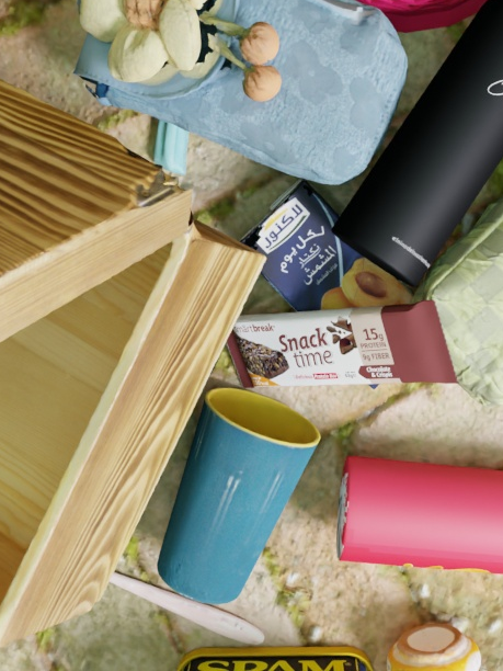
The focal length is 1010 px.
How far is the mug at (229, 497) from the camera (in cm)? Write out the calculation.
Opposite edges: (274, 399), (177, 592)
Actual size ≈ 13.9 cm
Apparent size = √((274 − 177)² + (592 − 399)²) = 216 px
Depth = focal length × actual size / apparent size = 1010 × 13.9 / 216 = 65.0 cm
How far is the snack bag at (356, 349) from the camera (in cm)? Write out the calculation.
Opposite edges: (228, 346), (445, 342)
Actual size ≈ 13.5 cm
Apparent size = √((445 − 228)² + (346 − 342)²) = 217 px
Depth = focal length × actual size / apparent size = 1010 × 13.5 / 217 = 62.8 cm
